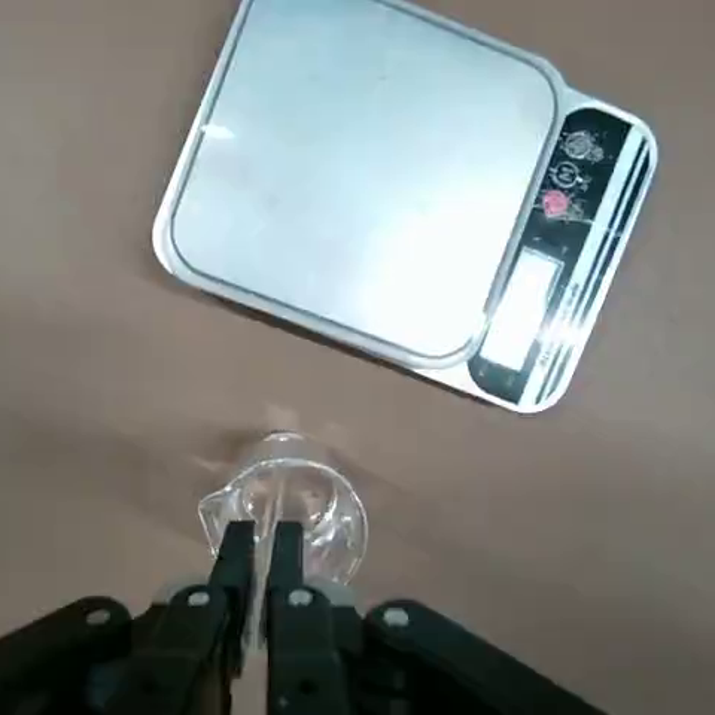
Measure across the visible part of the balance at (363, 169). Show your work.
Physical size ≈ 20.1 cm
Edges: (199, 105), (615, 268)
Size in the image = sqrt((615 - 199)^2 + (268 - 105)^2) = 447 px
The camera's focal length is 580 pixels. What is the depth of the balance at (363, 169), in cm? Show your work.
Distance = focal length * physical size / size in the image = 580 * 20.1 / 447 = 26.1 cm
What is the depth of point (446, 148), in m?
0.25
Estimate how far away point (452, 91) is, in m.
0.25
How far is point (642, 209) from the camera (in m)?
0.28
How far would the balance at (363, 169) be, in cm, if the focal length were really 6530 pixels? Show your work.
Distance = focal length * physical size / size in the image = 6530 * 20.1 / 447 = 293.6 cm
